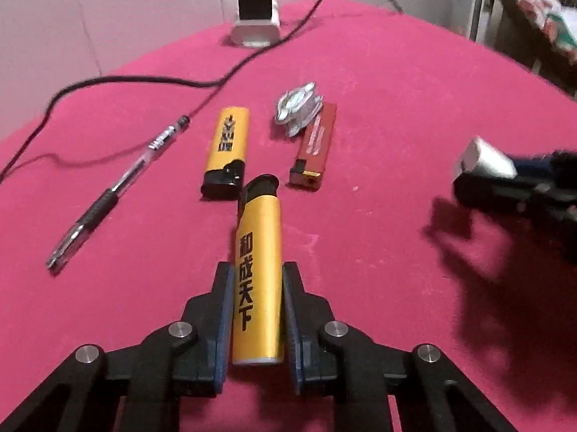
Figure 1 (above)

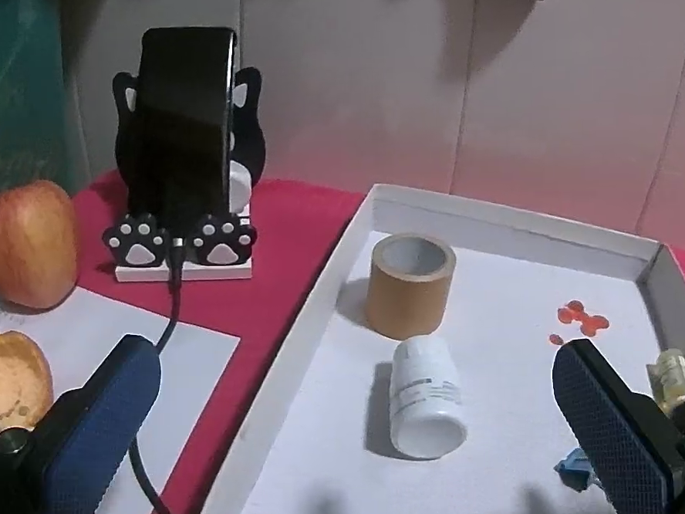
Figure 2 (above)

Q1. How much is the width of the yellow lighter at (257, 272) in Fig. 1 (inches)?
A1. 0.7 in.

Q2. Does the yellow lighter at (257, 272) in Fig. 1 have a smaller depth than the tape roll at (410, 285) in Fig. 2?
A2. Yes.

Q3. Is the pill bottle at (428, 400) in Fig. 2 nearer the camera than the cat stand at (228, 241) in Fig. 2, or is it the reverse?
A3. The pill bottle.

